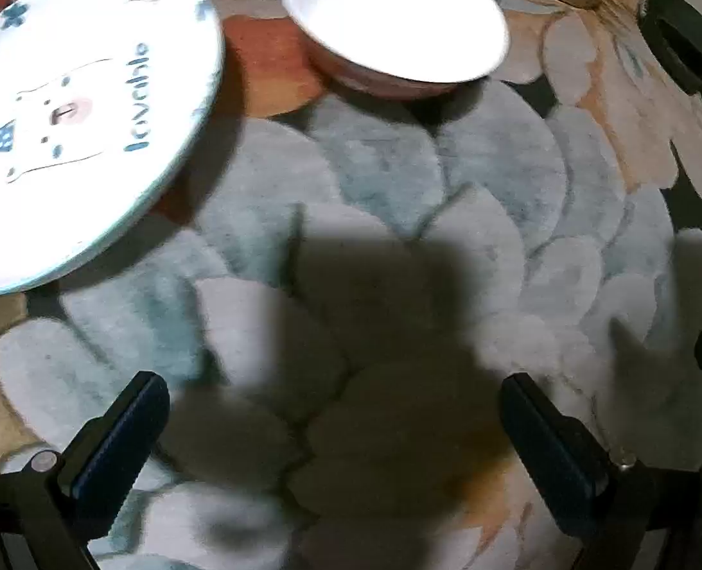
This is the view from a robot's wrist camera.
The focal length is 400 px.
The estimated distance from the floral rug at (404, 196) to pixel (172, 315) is 11.5 cm.
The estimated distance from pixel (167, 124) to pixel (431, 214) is 12.9 cm.
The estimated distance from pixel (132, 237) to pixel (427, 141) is 14.7 cm.
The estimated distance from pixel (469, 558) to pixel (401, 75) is 21.4 cm.
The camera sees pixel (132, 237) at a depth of 15.1 cm.
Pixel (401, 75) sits 13.7 cm from the camera.
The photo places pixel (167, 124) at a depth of 15.3 cm.
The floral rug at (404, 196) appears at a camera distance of 17.8 cm.
